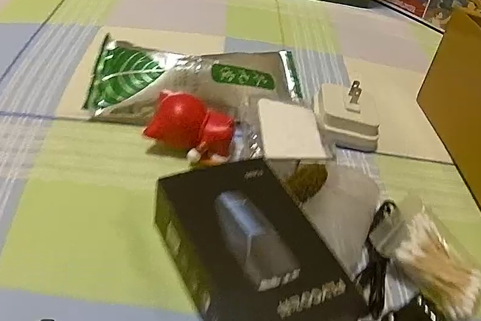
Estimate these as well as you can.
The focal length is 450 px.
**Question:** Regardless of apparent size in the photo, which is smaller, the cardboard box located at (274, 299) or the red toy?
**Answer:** red toy

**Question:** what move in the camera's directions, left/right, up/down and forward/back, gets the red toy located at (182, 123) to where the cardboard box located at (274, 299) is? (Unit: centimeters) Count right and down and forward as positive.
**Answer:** (5.4, 11.5, -10.8)

